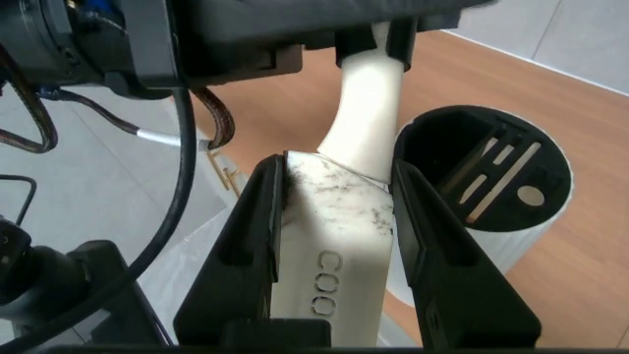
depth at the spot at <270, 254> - 9.0 centimetres
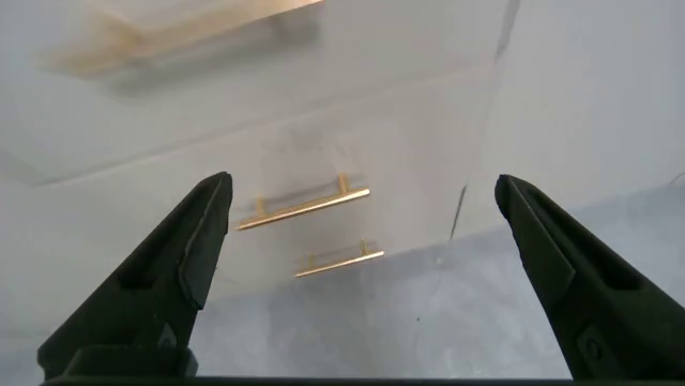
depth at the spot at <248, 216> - 46.4 centimetres
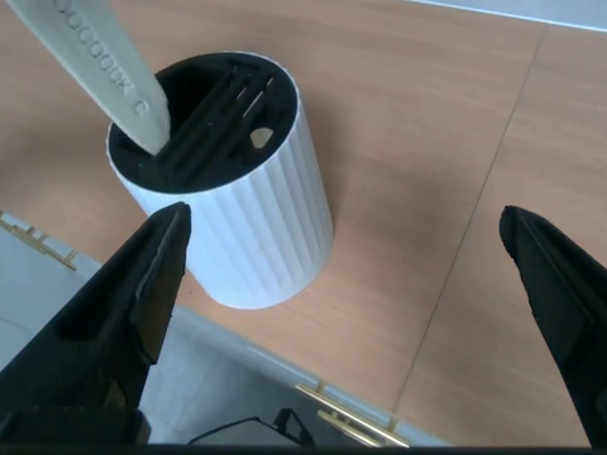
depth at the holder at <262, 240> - 33.0 centimetres
